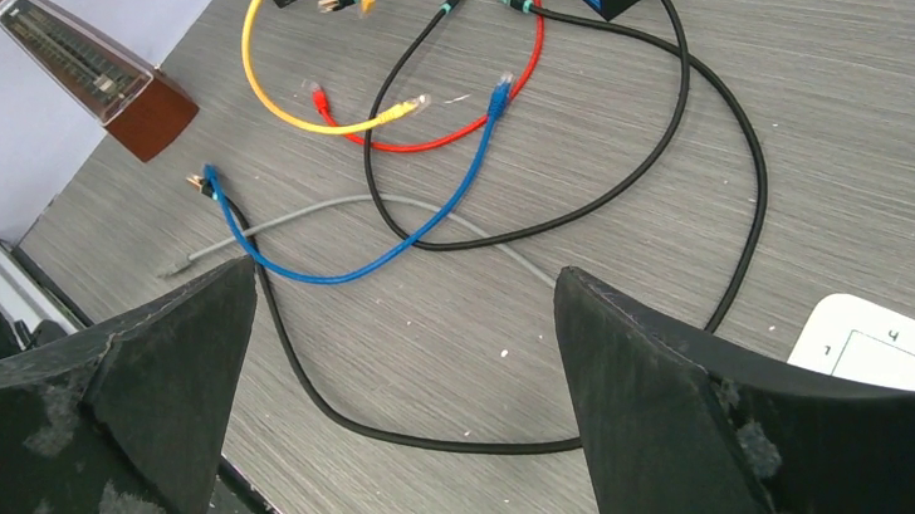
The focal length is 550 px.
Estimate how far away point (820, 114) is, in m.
0.390
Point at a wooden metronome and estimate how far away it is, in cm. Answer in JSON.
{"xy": [122, 89], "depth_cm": 58.8}
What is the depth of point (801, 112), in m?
0.396
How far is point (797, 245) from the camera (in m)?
0.360
